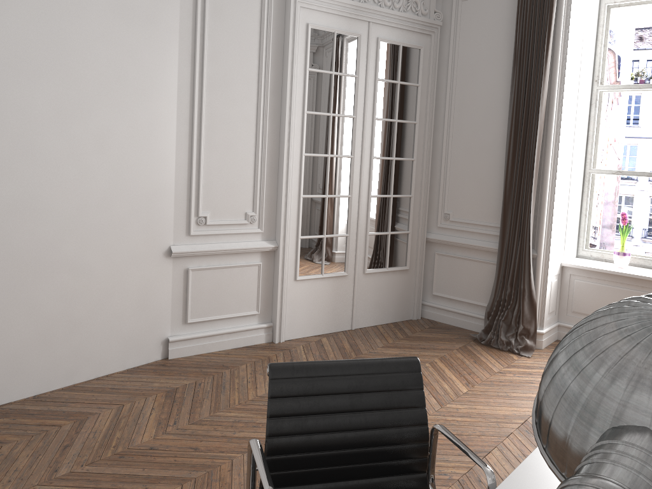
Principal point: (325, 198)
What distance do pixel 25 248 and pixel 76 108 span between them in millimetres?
870

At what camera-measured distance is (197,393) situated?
351 cm

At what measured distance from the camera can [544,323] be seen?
4.69 metres

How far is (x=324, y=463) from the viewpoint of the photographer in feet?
5.29

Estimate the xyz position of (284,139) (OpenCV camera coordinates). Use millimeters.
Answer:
(-321, -459, 4331)

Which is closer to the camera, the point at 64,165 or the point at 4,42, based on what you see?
the point at 4,42

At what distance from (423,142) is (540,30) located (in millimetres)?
1341

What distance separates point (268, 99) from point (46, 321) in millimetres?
2142

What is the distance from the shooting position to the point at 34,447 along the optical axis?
9.18ft

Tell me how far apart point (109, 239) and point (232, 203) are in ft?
3.09

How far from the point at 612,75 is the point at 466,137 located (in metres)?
3.56

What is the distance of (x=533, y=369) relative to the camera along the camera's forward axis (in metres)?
4.19

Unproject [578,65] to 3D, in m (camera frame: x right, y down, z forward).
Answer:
(2.12, -1.11, 4.72)

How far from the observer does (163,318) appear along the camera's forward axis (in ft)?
13.1

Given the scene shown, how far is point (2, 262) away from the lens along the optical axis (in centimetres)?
315

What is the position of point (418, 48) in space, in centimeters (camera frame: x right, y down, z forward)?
(82, -134, 501)

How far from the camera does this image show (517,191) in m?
4.69

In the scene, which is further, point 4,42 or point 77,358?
point 77,358

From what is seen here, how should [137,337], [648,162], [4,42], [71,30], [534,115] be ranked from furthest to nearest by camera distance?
[648,162], [534,115], [137,337], [71,30], [4,42]

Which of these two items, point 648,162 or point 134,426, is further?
point 648,162

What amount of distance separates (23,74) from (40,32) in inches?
10.2

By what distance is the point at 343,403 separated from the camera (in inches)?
64.5

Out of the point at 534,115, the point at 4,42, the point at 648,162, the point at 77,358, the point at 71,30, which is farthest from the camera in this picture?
the point at 648,162
